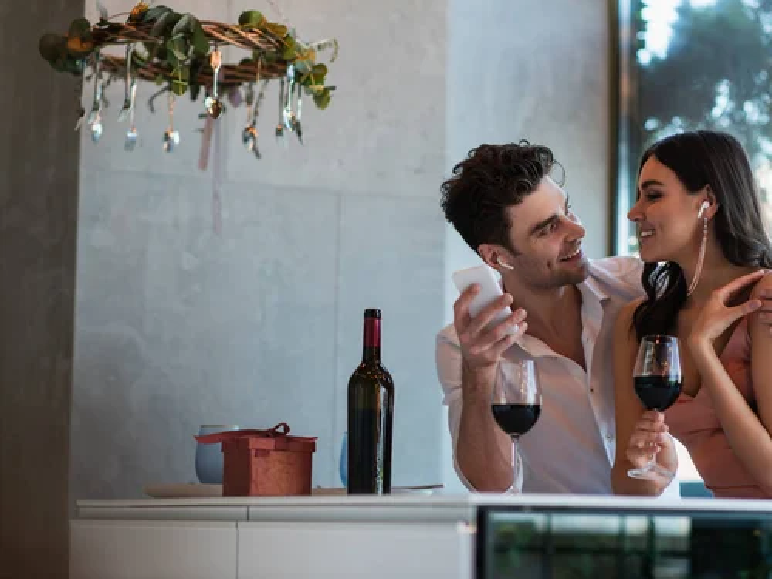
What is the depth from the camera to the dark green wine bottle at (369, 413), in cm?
246.1
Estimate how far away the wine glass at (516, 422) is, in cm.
213.5
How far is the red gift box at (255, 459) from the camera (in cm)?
251.2
